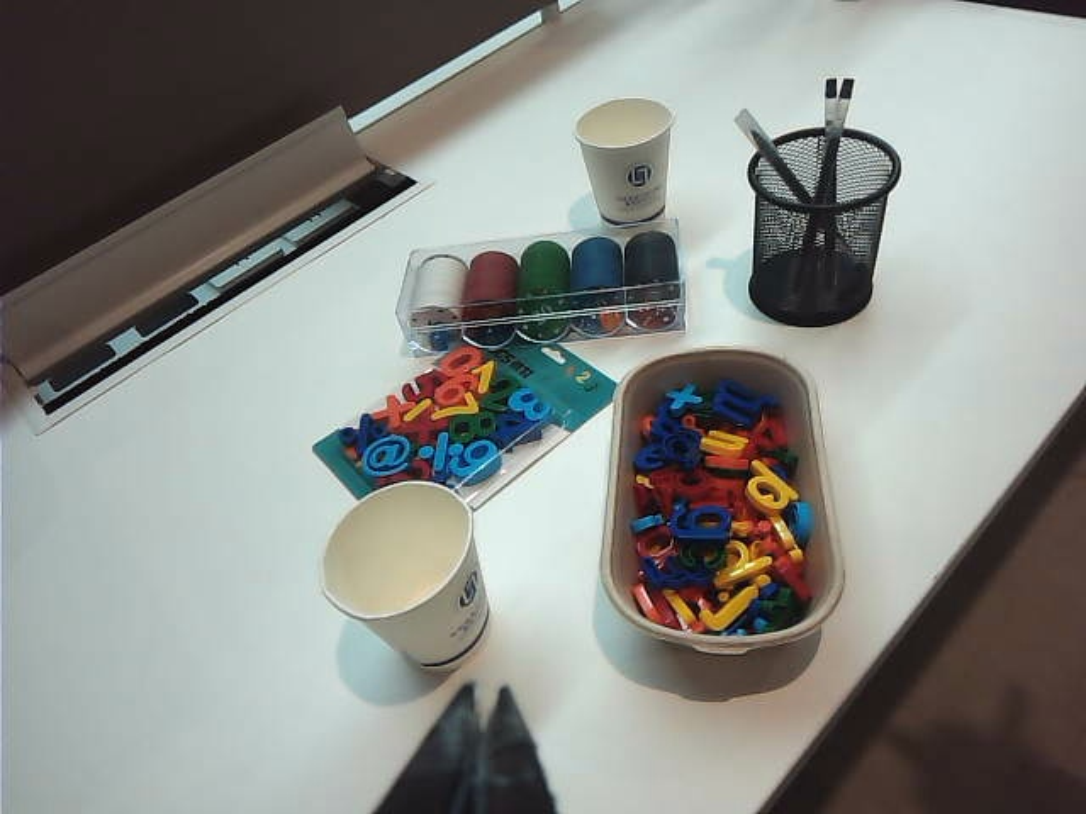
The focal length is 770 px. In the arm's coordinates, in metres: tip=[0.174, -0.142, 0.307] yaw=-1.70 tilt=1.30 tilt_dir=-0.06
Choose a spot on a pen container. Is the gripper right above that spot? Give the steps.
Pen container: pixel (820, 229)
Going straight down, the gripper lands: below the image
Error right in the image ≈ 0.126 m
Error up in the image ≈ 0.375 m
Image right, in the arm's axes = (cos(yaw), sin(yaw)) = (cos(-1.70), sin(-1.70)) = (-0.129, -0.992)
Image up, in the arm's axes = (-sin(yaw), cos(yaw)) = (0.992, -0.129)
Move = error right · image right + error up · image up = 0.126 · (-0.129, -0.992) + 0.375 · (0.992, -0.129) = (0.356, -0.173) m
Target = tip + move = (0.174, -0.142) + (0.356, -0.173) = (0.530, -0.315) m
Distance to move = √(0.356² + (-0.173)²) = 0.396 m
Lined up (within 0.02 m)? 0.396 ≥ 0.02, so no
